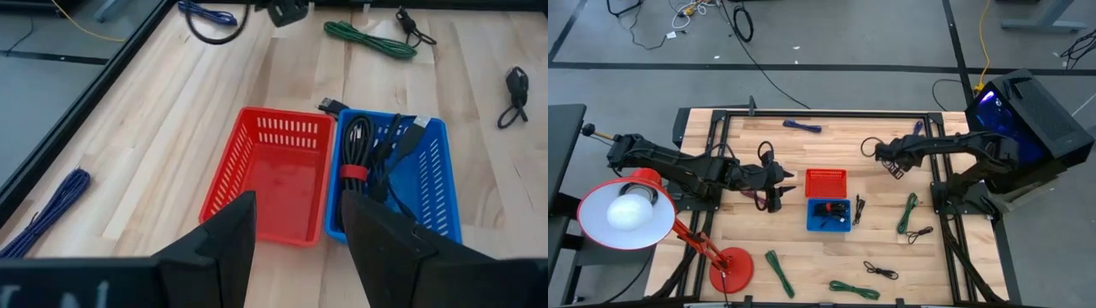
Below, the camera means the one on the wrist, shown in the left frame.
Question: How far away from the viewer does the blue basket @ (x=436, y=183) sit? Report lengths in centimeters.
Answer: 28.5

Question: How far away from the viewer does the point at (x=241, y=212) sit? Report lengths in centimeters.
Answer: 8.4

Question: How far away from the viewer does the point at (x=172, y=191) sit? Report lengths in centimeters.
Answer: 34.6

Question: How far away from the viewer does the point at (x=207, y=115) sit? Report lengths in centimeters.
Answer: 41.5

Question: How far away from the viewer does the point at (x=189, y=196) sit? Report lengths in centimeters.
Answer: 34.0

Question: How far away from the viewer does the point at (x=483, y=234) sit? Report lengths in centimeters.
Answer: 28.7

